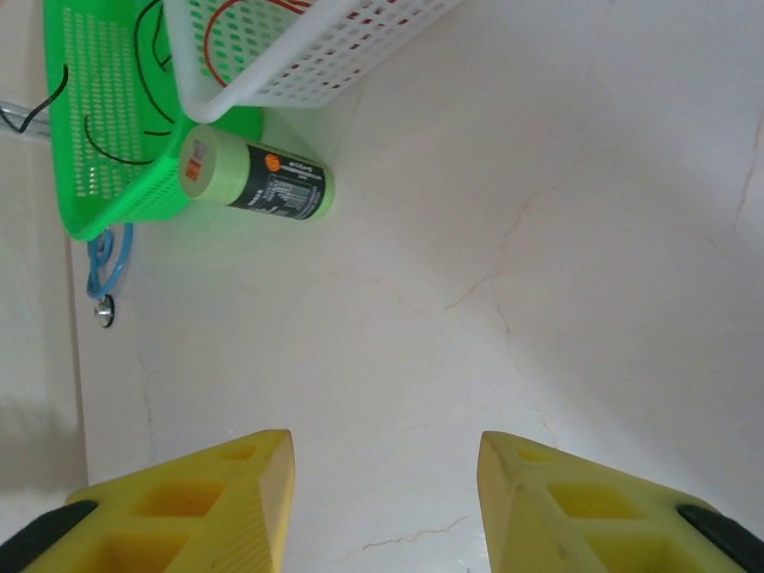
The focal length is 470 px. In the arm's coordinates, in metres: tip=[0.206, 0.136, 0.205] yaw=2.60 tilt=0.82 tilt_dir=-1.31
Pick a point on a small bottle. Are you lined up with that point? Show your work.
Small bottle: pixel (258, 177)
Spot straight below the gripper: (610, 371)
Gap right in the picture ~ -0.199 m
Gap up in the picture ~ 0.122 m
Picture right, in the arm's axes = (cos(yaw), sin(yaw)) = (cos(2.60), sin(2.60)) = (-0.857, 0.516)
Picture up, in the arm's axes = (-sin(yaw), cos(yaw)) = (-0.516, -0.857)
Move = gap right * picture right + gap up * picture up = -0.199 * (-0.857, 0.516) + 0.122 * (-0.516, -0.857) = (0.108, -0.207) m
Target = tip + move = (0.206, 0.136) + (0.108, -0.207) = (0.314, -0.071) m
Length of the move = sqrt(0.108**2 + (-0.207)**2) = 0.233 m
Lined up (within 0.02 m)? 0.233 >= 0.02, so no
